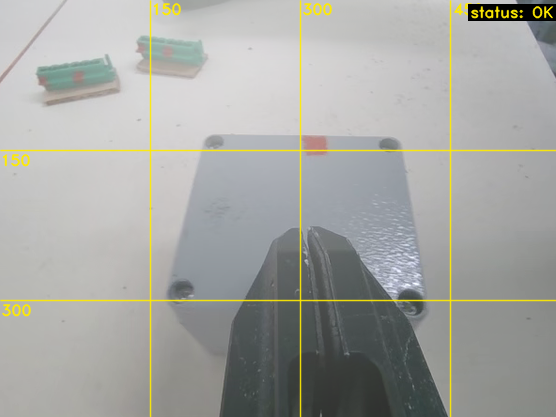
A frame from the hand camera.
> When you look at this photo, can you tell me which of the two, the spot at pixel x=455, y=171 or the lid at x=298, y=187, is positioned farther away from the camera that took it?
The spot at pixel x=455, y=171.
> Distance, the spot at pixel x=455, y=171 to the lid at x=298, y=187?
114 mm.
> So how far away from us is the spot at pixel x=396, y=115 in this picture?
224 mm.
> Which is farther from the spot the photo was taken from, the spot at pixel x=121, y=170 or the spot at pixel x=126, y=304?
The spot at pixel x=121, y=170.
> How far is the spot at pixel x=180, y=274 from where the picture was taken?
109 mm.
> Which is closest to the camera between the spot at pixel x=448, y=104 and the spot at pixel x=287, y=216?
The spot at pixel x=287, y=216.
